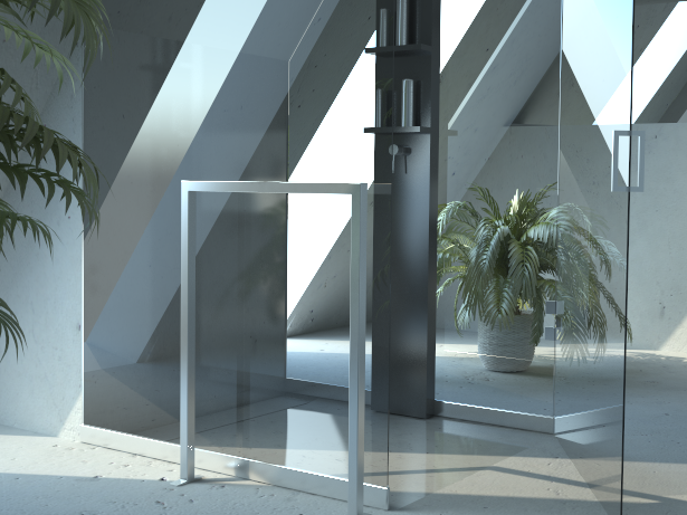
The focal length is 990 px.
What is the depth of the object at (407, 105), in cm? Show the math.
Opposite edges: (408, 78), (408, 127)
Physical size ~ 17.8 cm
Size in pixels = 127 - 78 = 49 px
Distance = focal length * physical size / size in pixels = 990 * 17.8 / 49 = 359.6 cm
